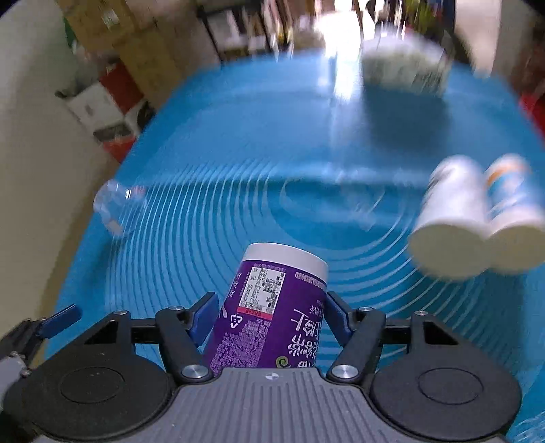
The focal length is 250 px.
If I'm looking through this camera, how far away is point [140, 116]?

Maybe 81.0 centimetres.

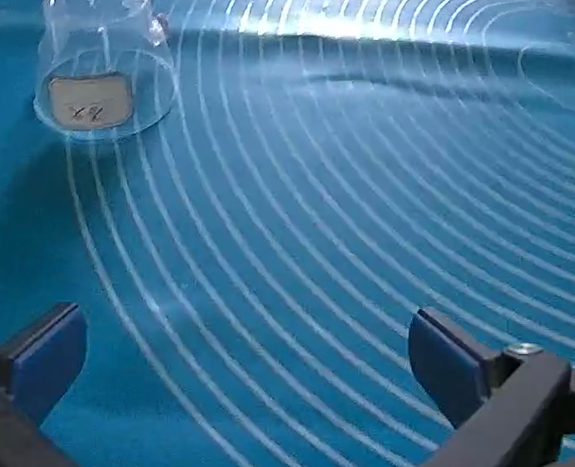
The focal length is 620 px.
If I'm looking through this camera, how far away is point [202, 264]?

Maybe 20.8 centimetres.

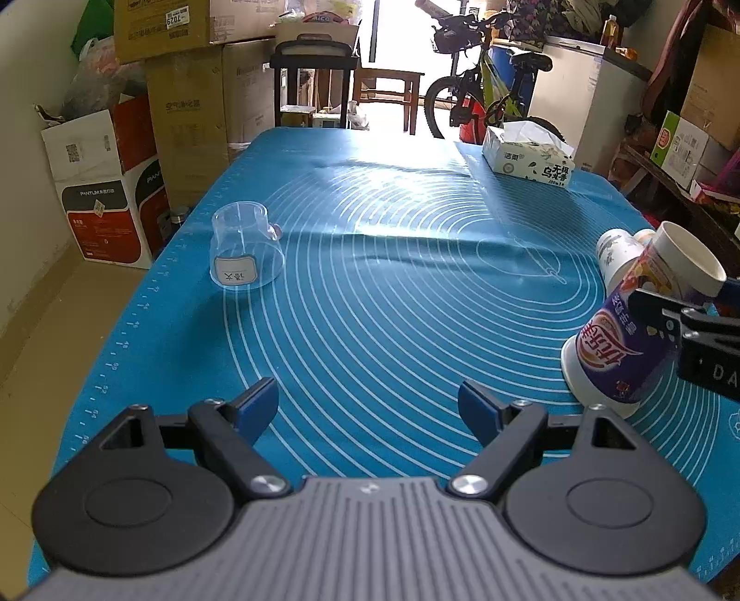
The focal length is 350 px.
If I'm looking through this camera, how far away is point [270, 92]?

Maybe 78.3 centimetres.

